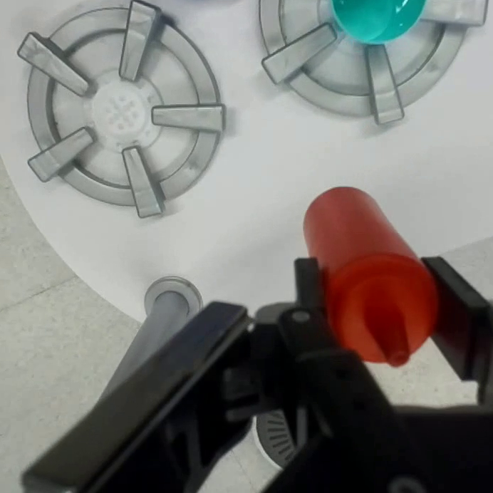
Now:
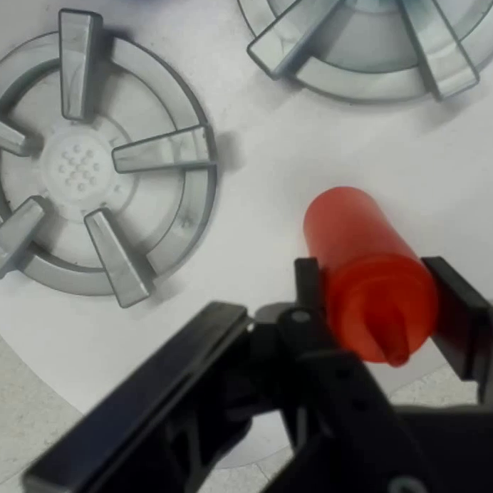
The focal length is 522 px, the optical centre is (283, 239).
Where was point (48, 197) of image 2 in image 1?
[93, 128]
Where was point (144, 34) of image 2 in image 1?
[185, 24]
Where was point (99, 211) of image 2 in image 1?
[134, 148]
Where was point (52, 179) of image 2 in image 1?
[99, 115]
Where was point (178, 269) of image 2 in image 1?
[180, 195]
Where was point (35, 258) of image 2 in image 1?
[74, 170]
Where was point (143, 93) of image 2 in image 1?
[177, 67]
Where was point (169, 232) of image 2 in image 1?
[180, 170]
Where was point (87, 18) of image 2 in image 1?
[151, 10]
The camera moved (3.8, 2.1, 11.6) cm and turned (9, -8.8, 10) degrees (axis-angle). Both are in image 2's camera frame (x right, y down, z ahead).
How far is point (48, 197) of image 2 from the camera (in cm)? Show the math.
In image 1: (93, 128)
Lens distortion: small
Without the rotation = (93, 128) rotated by (-9, 8.8, -10) degrees = (173, 240)
Shift in x = 173 - 48 = 125 px
Pixels from centre = 173 - 283 = -110 px
Depth = (focal length · move right - pixels from centre · move ahead) / shift = (522 · 3.8 - (-110) · 11.6) / 125 = (1983.6 - (-1276)) / 125 = 3259.6 / 125 = 26.1 cm
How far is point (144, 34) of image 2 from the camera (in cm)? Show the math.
In image 1: (185, 24)
Lens distortion: small
Without the rotation = (185, 24) rotated by (-9, 8.8, -10) degrees = (242, 130)
Shift in x = 242 - 144 = 98 px
Pixels from centre = 242 - 283 = -41 px
Depth = (focal length · move right - pixels from centre · move ahead) / shift = (522 · 3.8 - (-41) · 11.6) / 98 = (1983.6 - (-475.6)) / 98 = 2459.2 / 98 = 25.1 cm
